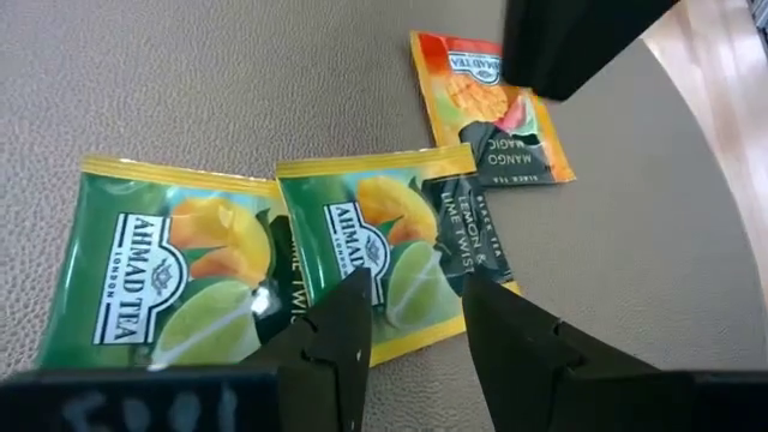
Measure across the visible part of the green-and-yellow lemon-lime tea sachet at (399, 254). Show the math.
True size ≈ 6.6 cm
Edges: (366, 156), (429, 343)
Apparent size = √((429 - 366)² + (343 - 156)²) = 197 px
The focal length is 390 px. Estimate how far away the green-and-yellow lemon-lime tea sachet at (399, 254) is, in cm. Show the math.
Depth = focal length · true size / apparent size = 390 · 6.6 / 197 = 13.1 cm
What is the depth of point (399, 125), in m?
0.152
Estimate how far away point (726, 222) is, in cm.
21.5
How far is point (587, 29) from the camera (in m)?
0.092
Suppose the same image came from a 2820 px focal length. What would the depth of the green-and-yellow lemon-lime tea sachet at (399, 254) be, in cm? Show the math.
Depth = focal length · true size / apparent size = 2820 · 6.6 / 197 = 94.5 cm
